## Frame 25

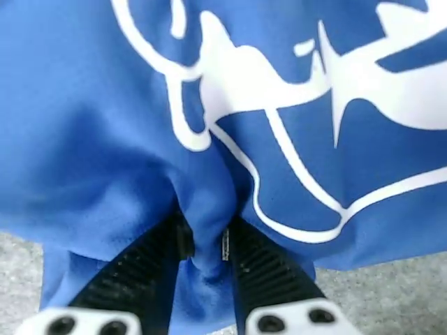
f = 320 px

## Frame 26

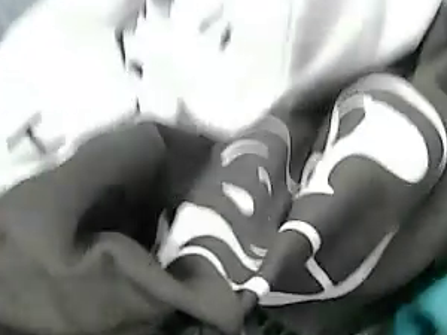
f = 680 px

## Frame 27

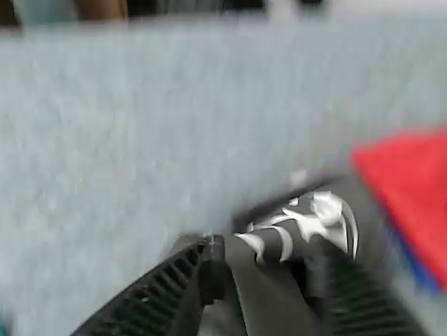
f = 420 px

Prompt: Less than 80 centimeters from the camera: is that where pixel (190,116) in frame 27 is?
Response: Yes.

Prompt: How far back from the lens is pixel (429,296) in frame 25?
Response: Roughly 13.2 centimeters.

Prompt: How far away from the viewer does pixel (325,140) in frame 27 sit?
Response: Roughly 42.1 centimeters.

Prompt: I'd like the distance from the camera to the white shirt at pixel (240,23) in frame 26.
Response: Roughly 22.5 centimeters.

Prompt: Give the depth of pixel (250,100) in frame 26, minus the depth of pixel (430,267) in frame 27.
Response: -12.4 centimeters.

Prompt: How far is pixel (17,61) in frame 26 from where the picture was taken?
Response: Roughly 26.2 centimeters.

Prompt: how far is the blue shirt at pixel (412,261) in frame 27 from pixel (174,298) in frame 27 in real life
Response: Roughly 31.7 centimeters.

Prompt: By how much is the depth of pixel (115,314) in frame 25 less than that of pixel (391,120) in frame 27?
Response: 36.5 centimeters.

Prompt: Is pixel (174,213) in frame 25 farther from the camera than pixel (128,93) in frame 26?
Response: No.

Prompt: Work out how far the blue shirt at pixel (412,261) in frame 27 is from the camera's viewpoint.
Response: Roughly 35.9 centimeters.

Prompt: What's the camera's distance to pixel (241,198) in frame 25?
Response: Roughly 11.9 centimeters.

